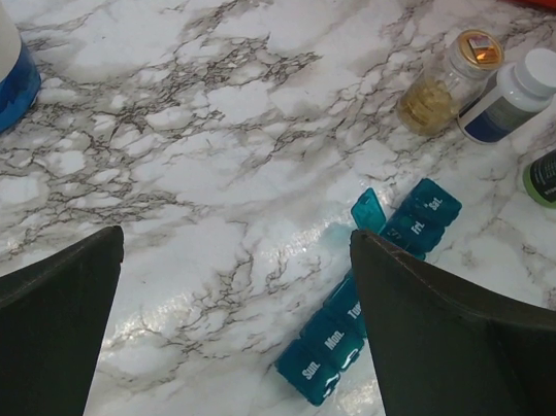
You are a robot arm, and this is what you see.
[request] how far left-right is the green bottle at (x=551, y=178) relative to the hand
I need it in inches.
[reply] Around 10.6 inches right.
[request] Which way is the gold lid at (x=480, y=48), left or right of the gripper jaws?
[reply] Right for the gold lid at (x=480, y=48).
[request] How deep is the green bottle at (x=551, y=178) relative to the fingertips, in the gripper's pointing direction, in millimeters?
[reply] The green bottle at (x=551, y=178) is 149 millimeters ahead.
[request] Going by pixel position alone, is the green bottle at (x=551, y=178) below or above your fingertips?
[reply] The green bottle at (x=551, y=178) appears above the fingertips in the picture.
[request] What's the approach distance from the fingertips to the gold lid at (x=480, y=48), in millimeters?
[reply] 197 millimeters or so.
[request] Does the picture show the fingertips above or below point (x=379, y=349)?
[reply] The fingertips appear above point (x=379, y=349) in the picture.
